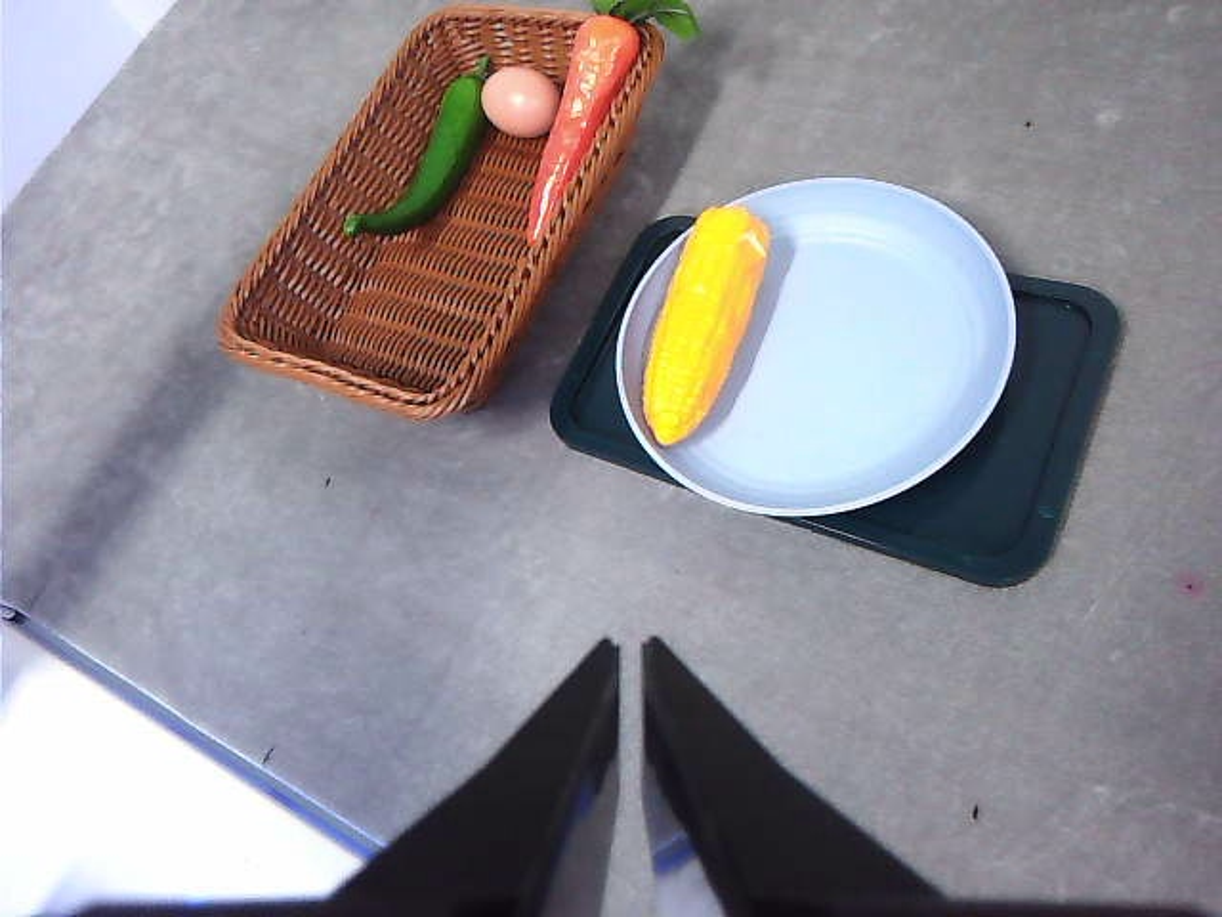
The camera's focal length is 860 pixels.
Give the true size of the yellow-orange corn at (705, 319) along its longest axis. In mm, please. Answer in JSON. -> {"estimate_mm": 131}
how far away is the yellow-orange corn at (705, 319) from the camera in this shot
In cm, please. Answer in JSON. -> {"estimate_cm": 43.7}
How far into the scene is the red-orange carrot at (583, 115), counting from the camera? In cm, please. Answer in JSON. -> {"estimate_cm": 50.5}
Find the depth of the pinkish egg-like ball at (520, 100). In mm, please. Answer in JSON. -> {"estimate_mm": 554}
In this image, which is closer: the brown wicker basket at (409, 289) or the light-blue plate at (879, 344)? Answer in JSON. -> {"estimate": "light-blue plate"}
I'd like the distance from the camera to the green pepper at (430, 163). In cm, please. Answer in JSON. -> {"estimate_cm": 56.2}
